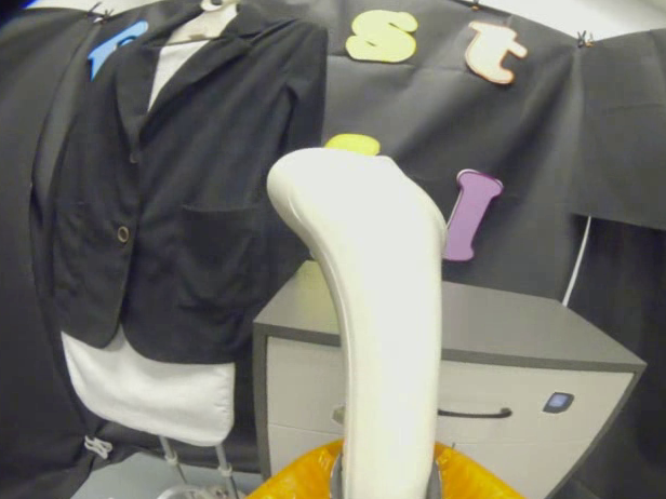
### Which is at less depth: the matt woven cloth jacket @ (187, 190) or the cabinet @ (534, 385)?
Going with the cabinet.

### Find out if the surface at (191, 457) is farther than 200 centimeters from the camera
True or false?
False.

### As seen in the photo, which lies farther from the camera: the surface at (260, 358) or the surface at (161, 261)?
The surface at (161, 261) sits farther back.

### Depth to the surface at (267, 90), please. Report lengths in centimetres.
Estimated at 42.5 centimeters.

### How far apart are the surface at (161, 261) and the matt woven cloth jacket @ (187, 190) in real space, point to point, in centimetres?
Roughly 11.1 centimeters.

### The surface at (170, 281) — depth, in centimetres?
It's roughly 43.2 centimeters from the lens.

